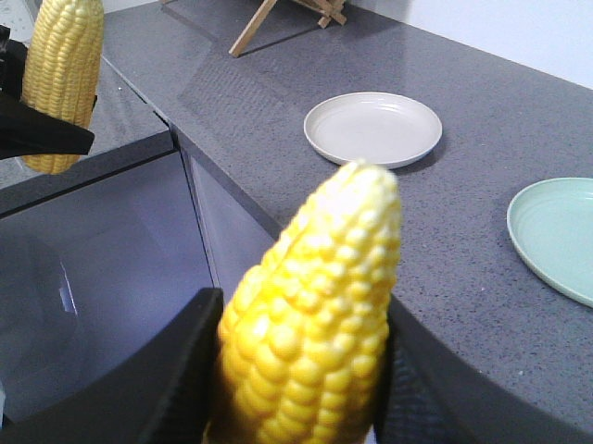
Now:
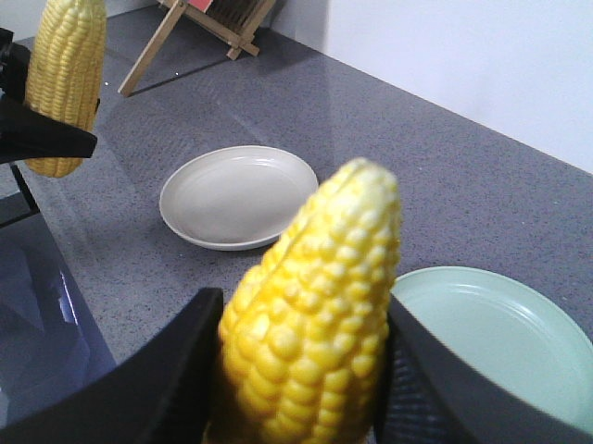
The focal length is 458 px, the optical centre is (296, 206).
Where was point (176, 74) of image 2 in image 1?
[275, 39]
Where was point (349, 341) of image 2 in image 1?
moved
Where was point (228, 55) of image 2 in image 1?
[319, 23]
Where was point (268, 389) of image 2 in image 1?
moved
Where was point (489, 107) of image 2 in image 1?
[575, 64]
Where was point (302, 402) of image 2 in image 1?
moved
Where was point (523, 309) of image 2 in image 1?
out of view
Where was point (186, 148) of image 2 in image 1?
[304, 98]
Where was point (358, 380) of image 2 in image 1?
moved
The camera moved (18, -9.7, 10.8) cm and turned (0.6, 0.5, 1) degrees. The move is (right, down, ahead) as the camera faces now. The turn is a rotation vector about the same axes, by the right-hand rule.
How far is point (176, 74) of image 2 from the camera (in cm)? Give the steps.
In image 1: (275, 39)
Lens distortion: small
With the camera's turn undone = (275, 39) rotated by (-0.6, -0.5, -1) degrees = (268, 45)
Shift in x = 268 − 176 = 92 px
Pixels from centre = 268 − 296 = -28 px
Depth = (focal length × move right − pixels from centre × move ahead) / shift = (458 × 18 − (-28) × 10.8) / 92 = (8244 − (-302.4)) / 92 = 8546.4 / 92 = 92.9 cm
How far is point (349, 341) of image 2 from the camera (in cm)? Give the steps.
In image 1: it moved, so can't triangulate
Depth by eye ≈ 8.3 cm
